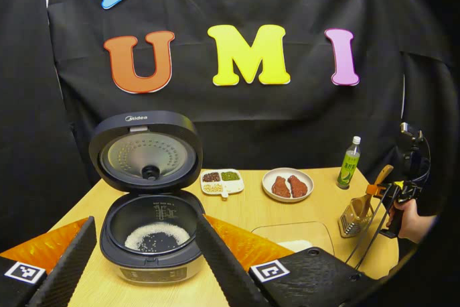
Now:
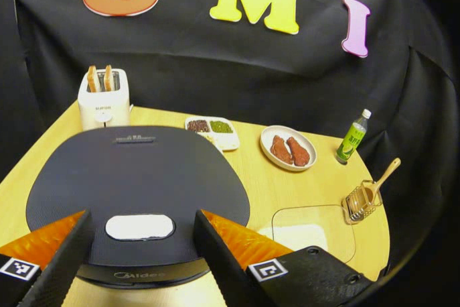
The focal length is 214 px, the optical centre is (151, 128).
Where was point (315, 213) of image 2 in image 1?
[310, 233]
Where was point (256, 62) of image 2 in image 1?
[258, 116]
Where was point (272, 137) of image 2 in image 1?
[275, 178]
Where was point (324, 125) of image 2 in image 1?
[328, 159]
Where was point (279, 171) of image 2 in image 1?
[278, 205]
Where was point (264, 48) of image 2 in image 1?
[262, 103]
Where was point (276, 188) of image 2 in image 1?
[274, 218]
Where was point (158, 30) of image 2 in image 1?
[175, 102]
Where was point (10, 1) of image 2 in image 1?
[54, 79]
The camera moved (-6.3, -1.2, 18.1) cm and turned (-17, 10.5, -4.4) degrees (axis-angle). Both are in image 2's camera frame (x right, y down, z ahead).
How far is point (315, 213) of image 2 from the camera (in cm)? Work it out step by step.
Match in image 1: (310, 233)
Lens distortion: too large to triangulate
Depth ≈ 33.7 cm
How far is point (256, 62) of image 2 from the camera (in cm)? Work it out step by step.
Match in image 1: (258, 116)
Lens distortion: too large to triangulate
Depth ≈ 65.3 cm
